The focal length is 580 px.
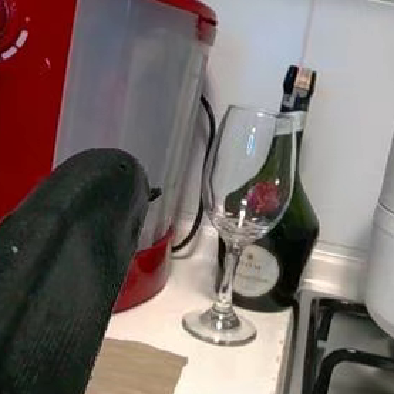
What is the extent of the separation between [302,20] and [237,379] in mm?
383

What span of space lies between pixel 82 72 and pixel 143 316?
21.3 cm

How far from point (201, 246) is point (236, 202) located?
7.47 inches

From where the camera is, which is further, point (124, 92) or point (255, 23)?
point (255, 23)

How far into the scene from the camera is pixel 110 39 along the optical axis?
17.55 inches

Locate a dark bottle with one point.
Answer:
[285, 219]

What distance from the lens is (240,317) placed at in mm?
524

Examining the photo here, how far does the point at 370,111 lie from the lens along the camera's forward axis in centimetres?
61.3

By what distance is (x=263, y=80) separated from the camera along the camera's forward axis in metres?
0.635

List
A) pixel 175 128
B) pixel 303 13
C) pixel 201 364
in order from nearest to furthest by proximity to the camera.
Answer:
pixel 201 364
pixel 175 128
pixel 303 13

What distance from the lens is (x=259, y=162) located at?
471 mm

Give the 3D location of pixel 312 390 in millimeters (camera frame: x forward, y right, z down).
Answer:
(411, 81, 136)

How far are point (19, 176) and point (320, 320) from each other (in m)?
0.283

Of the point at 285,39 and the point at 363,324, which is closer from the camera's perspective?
the point at 363,324

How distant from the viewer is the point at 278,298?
1.814ft

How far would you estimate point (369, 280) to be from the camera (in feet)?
1.516

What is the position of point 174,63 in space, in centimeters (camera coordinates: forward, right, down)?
(48.4, -2.0, -11.4)

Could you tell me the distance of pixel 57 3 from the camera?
1.447 feet
